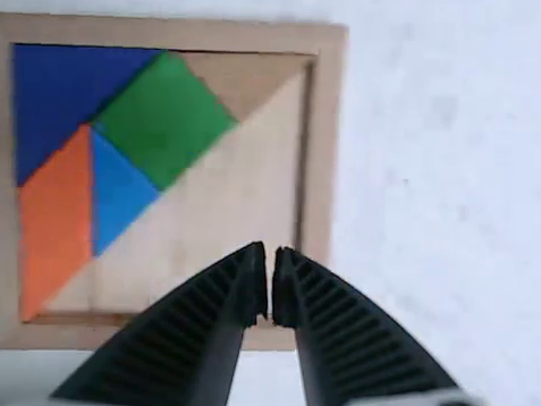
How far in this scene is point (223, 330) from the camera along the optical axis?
103mm

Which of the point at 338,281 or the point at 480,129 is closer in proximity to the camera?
the point at 338,281

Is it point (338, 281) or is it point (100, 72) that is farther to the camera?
point (100, 72)

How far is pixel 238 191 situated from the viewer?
0.625 ft

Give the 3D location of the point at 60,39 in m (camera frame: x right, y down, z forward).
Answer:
(-0.071, -0.056, 0.173)

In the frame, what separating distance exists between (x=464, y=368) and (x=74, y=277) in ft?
0.518

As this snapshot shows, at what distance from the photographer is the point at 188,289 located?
0.112 metres

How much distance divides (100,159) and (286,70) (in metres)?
0.075

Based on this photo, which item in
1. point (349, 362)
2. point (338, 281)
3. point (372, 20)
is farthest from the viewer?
point (372, 20)

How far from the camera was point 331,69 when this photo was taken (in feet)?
0.590

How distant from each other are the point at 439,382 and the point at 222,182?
0.393ft

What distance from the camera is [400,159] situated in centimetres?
18.9

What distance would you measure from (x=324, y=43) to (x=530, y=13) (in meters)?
0.073

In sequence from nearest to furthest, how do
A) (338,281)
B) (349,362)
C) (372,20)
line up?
1. (349,362)
2. (338,281)
3. (372,20)

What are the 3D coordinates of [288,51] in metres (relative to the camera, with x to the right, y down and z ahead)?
(0.006, -0.053, 0.177)

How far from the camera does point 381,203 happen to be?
0.633 feet

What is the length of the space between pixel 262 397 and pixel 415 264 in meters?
0.082

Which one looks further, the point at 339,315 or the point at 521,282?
the point at 521,282

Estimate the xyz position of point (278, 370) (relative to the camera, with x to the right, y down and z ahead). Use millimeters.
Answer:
(3, 67, 211)

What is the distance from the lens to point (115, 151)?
0.187 metres

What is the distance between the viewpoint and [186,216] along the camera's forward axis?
0.193 m

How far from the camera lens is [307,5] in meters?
0.174

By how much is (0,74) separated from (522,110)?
185 mm
